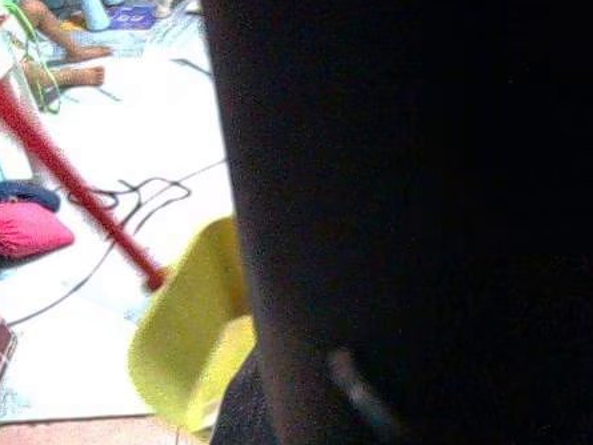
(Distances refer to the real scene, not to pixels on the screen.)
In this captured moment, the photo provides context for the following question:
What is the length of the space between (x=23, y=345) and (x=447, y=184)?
3.725ft

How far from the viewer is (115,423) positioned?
2.987 feet

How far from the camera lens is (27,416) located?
0.926 meters

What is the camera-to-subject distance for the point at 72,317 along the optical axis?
42.15 inches

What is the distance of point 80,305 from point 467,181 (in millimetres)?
1148

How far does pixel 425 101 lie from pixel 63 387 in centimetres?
105.1

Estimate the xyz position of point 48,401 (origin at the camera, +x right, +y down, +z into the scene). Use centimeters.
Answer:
(-42.2, 30.6, 94.4)

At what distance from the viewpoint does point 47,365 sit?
0.993 meters

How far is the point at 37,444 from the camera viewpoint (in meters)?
0.891

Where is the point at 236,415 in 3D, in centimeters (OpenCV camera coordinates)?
(-0.7, 2.3, 6.4)

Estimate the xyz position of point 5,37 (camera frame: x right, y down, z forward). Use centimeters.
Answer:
(-58.0, -37.0, 112.0)

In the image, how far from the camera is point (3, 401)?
0.948 m

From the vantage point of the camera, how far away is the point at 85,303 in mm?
1097

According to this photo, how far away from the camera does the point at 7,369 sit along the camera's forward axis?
3.258 feet

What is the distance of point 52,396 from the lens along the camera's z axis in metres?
0.949
